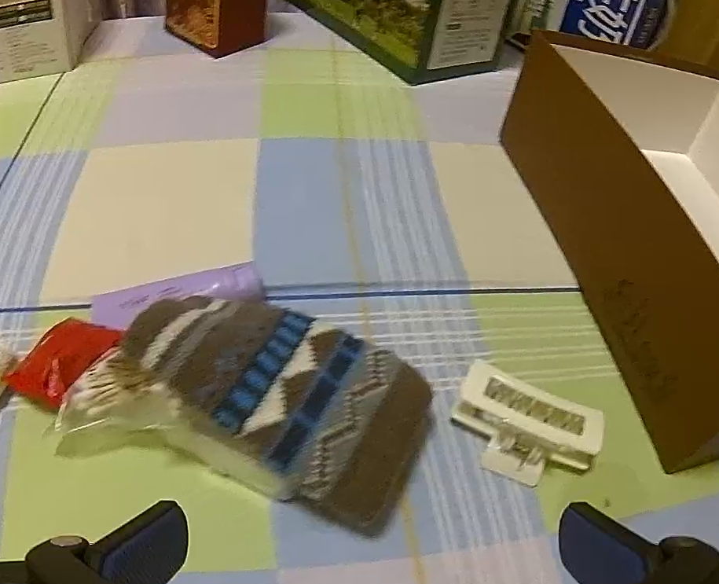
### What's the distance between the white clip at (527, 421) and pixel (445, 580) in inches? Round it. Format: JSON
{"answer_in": 4}

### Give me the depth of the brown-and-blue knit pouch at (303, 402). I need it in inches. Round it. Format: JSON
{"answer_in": 10}

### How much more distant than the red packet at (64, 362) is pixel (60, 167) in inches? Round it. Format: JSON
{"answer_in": 6}

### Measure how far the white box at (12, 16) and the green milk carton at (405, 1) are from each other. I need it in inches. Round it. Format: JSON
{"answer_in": 15}

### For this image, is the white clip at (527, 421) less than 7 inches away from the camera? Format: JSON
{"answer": false}

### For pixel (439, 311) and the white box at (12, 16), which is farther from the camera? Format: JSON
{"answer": "white box at (12, 16)"}

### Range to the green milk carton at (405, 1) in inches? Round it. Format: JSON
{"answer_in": 21}

